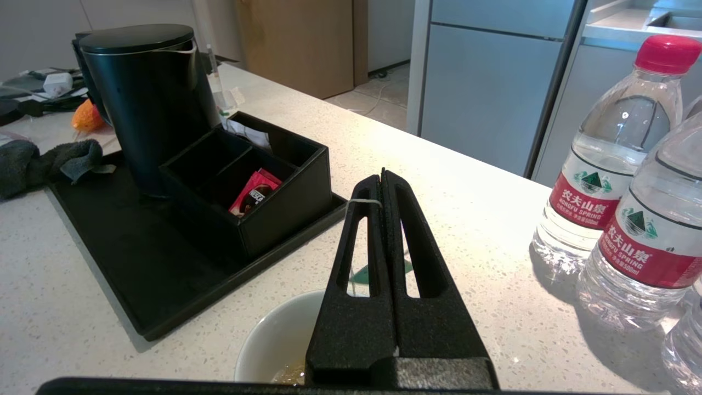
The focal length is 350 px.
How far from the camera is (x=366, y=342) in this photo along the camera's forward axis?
7.0cm

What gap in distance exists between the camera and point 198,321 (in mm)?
311

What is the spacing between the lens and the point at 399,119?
8.275 ft

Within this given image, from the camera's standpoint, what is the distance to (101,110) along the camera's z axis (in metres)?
0.431

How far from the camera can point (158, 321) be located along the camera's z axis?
0.291 meters

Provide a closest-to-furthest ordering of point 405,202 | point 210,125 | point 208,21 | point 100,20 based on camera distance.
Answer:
1. point 405,202
2. point 210,125
3. point 100,20
4. point 208,21

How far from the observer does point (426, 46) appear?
1.638 meters

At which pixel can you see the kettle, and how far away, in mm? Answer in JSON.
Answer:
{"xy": [148, 99], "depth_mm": 389}

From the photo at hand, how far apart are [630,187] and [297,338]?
0.828 feet

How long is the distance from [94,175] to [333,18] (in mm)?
2591

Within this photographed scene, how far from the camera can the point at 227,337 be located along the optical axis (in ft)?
0.975

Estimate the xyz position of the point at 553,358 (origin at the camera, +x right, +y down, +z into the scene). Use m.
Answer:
(0.157, 0.123, 0.271)

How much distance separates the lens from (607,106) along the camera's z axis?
265 millimetres

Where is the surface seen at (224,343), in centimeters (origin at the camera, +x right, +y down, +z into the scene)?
(-10.6, 11.9, 29.3)

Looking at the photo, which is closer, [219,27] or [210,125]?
[210,125]

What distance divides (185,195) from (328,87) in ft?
8.932

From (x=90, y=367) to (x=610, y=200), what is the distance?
17.10 inches

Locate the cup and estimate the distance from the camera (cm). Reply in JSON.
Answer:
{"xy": [274, 340], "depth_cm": 20.1}

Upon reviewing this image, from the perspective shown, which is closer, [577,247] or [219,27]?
[577,247]
